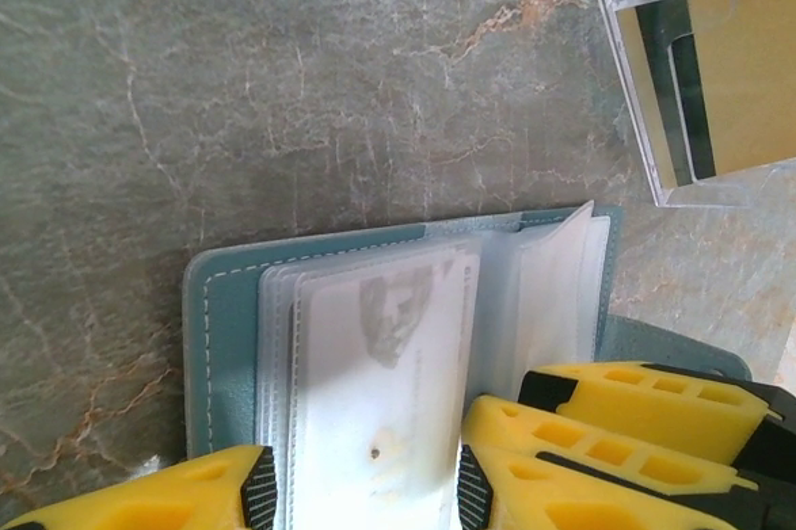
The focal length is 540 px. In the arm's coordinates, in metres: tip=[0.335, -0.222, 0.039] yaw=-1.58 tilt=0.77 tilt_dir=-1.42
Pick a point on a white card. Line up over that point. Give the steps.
White card: pixel (387, 380)
Where the gripper would land: (315, 433)
Error right in the image ≈ 0.019 m
Error up in the image ≈ 0.004 m
Image right, in the arm's axes = (cos(yaw), sin(yaw)) = (cos(-1.58), sin(-1.58)) = (-0.009, -1.000)
Image up, in the arm's axes = (-sin(yaw), cos(yaw)) = (1.000, -0.009)
Move = error right × image right + error up × image up = 0.019 × (-0.009, -1.000) + 0.004 × (1.000, -0.009) = (0.004, -0.019) m
Goal = tip + move = (0.335, -0.222) + (0.004, -0.019) = (0.339, -0.241) m
Length of the move = √(0.004² + (-0.019)²) = 0.019 m
Lined up before the move (within 0.02 m)? 0.019 < 0.02, so yes
